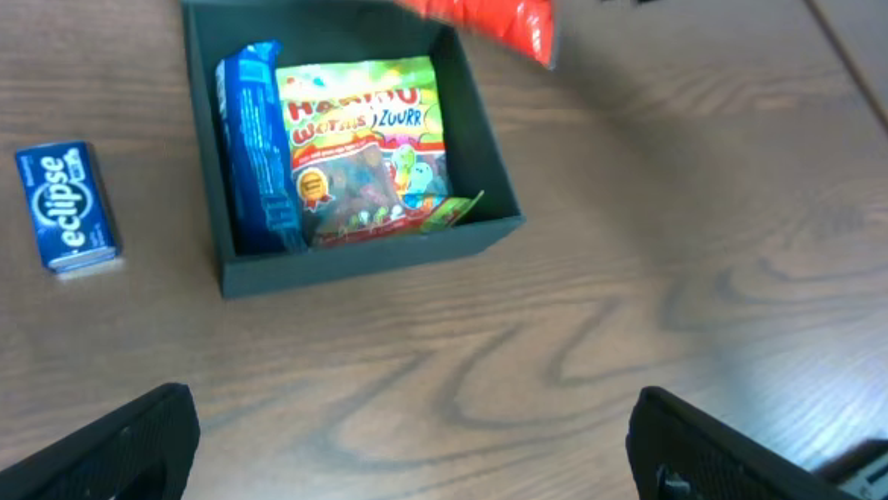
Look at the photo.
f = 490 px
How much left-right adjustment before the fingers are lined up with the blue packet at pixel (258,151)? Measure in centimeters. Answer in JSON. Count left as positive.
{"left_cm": 10.1}
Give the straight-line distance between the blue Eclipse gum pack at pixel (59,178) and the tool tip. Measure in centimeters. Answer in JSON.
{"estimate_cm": 30.8}
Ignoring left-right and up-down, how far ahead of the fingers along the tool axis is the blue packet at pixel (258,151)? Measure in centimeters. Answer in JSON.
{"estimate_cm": 25.3}
